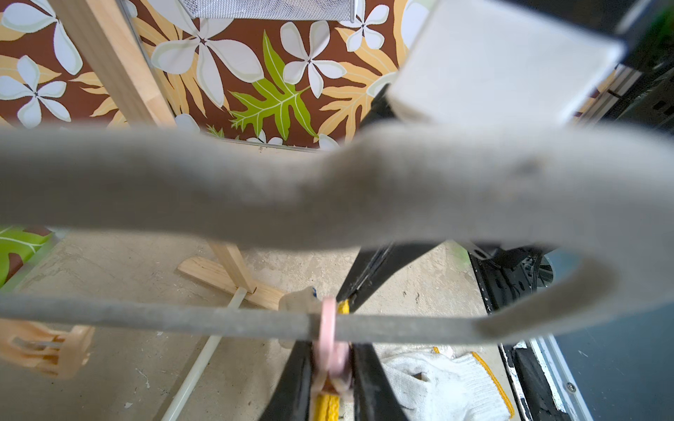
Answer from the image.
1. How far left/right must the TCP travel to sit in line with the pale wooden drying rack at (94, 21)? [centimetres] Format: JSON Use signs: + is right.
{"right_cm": -10.2}
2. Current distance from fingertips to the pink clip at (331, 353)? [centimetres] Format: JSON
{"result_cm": 3.5}
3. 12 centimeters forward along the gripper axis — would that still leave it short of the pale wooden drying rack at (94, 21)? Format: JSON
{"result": false}
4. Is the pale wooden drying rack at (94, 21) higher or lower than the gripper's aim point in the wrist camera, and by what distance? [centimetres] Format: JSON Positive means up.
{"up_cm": 10.9}
